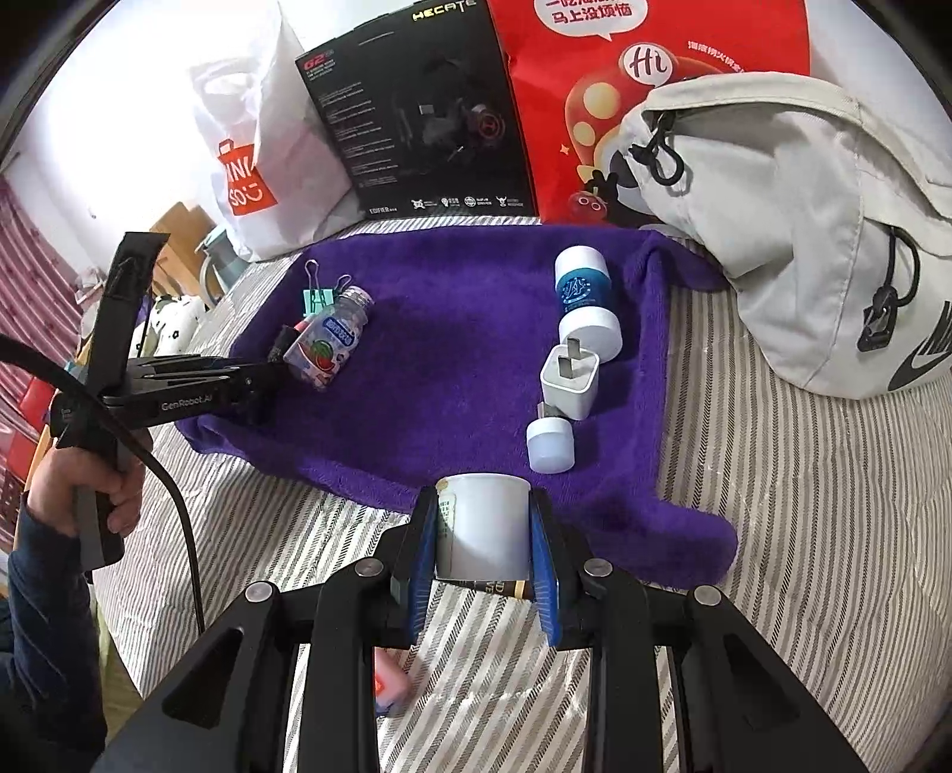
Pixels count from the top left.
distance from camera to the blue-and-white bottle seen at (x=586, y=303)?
193 mm
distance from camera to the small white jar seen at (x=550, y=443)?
171 mm
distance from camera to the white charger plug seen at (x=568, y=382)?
178 mm
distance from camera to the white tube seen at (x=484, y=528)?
98 mm
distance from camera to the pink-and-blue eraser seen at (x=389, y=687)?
132 mm
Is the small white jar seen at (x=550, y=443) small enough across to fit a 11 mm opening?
no
